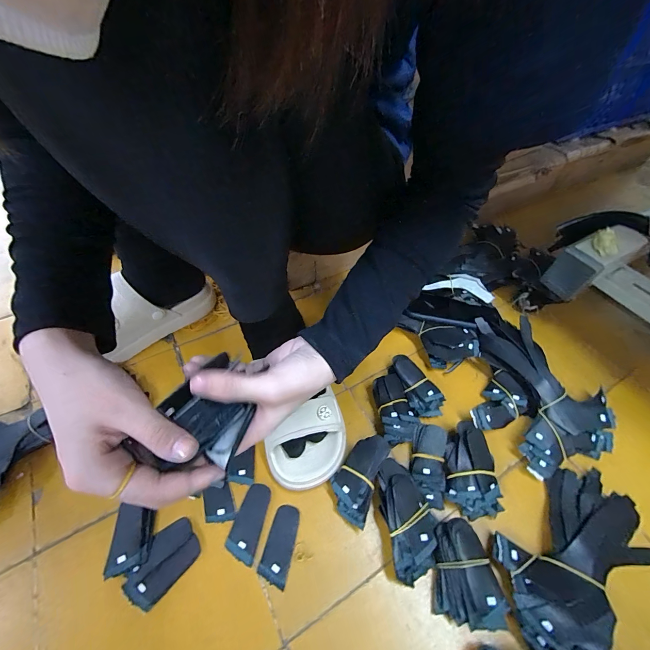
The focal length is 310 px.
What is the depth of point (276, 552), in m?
0.35
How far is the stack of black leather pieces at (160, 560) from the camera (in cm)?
33.8
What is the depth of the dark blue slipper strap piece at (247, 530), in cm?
36.5
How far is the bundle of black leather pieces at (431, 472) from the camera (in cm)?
40.3
